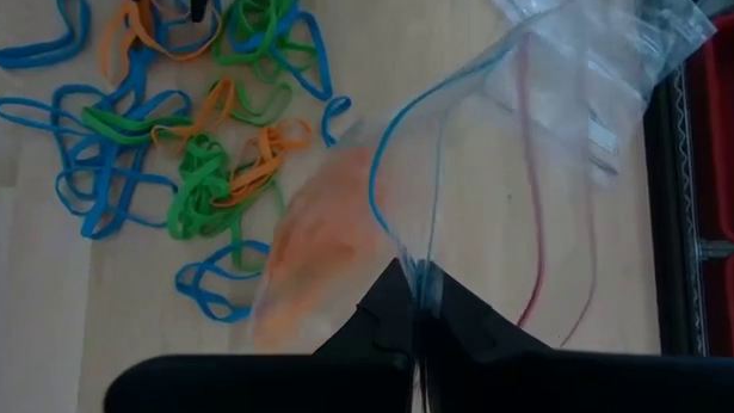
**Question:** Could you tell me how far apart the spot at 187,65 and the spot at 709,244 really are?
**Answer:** 120.5 cm or so.

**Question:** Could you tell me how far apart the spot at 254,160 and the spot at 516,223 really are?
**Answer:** 22.0 cm or so.

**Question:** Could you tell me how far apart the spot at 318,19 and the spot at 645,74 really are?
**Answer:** 32.2 cm or so.

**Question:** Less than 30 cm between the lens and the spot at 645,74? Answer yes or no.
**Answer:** No

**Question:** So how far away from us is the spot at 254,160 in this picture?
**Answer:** 27.9 cm, roughly.

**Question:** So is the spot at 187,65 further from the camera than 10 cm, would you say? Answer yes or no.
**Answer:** Yes

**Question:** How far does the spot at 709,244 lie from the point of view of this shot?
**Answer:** I'd estimate 94.4 cm.

